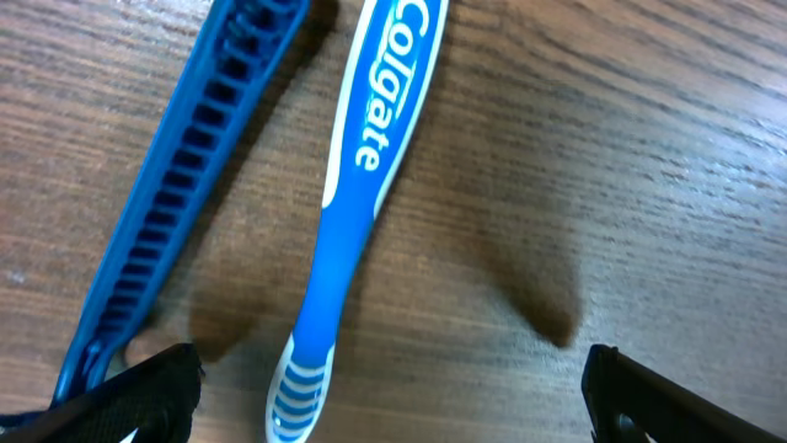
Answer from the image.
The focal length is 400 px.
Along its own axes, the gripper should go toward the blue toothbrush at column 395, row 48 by 1 mm to the right and 69 mm up.
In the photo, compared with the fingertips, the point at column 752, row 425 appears lower.
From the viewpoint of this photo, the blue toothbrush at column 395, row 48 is 58 mm away.
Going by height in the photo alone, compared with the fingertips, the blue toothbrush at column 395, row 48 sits higher.
